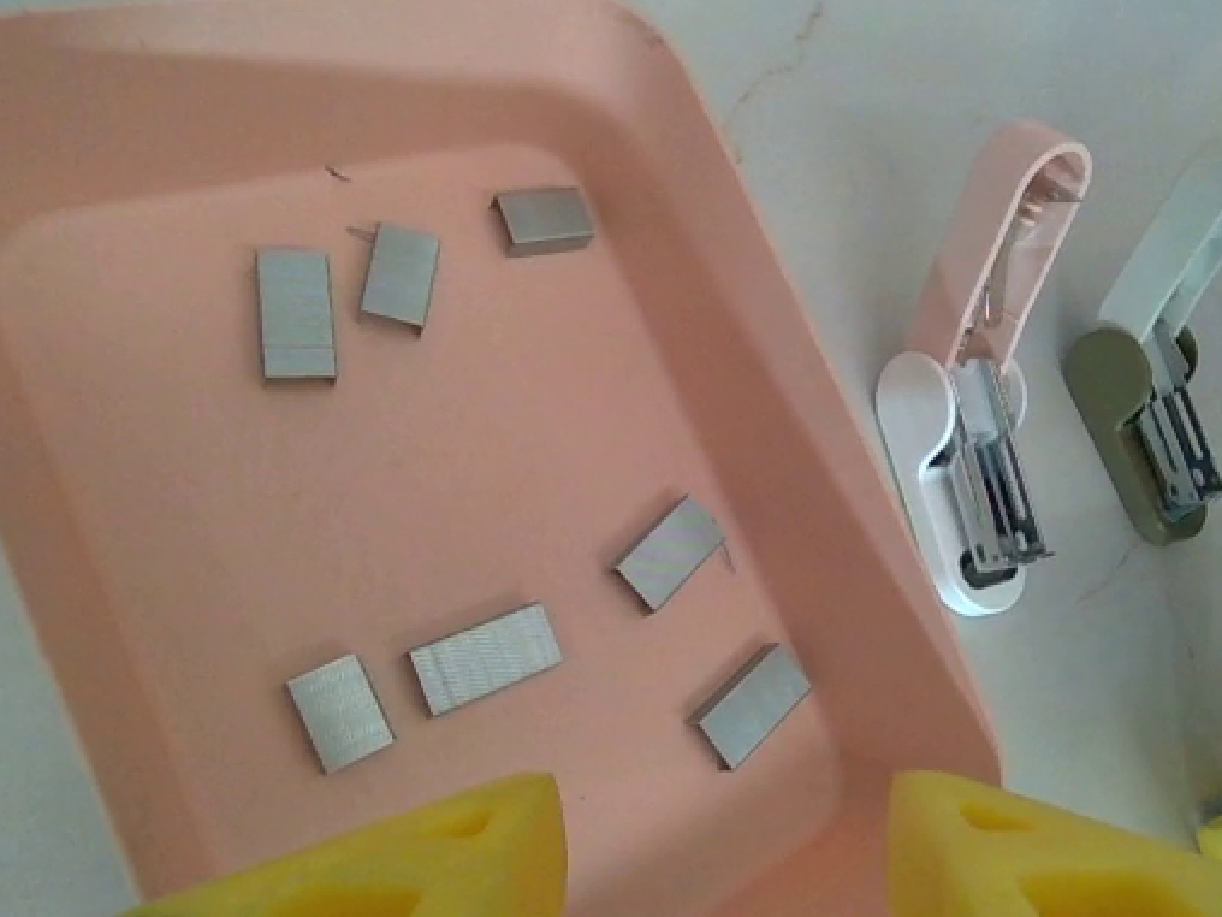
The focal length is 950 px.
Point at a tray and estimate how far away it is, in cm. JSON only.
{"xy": [782, 410], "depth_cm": 19.0}
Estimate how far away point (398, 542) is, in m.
0.18
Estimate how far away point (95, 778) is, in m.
0.14
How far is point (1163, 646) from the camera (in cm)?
26.6
